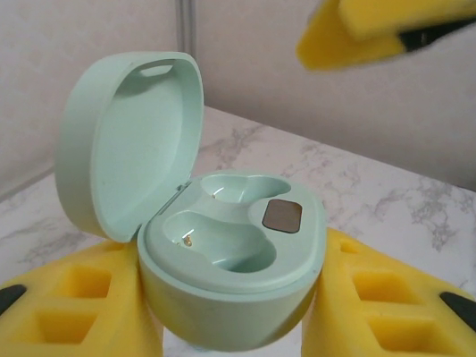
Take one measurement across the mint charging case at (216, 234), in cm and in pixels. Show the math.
True size ≈ 6.0 cm
Endpoints: (78, 80), (296, 323)
Apparent size = √((296 − 78)² + (323 − 80)²) = 326 px
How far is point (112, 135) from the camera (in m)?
0.077
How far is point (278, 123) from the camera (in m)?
0.848
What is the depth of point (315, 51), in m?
0.182
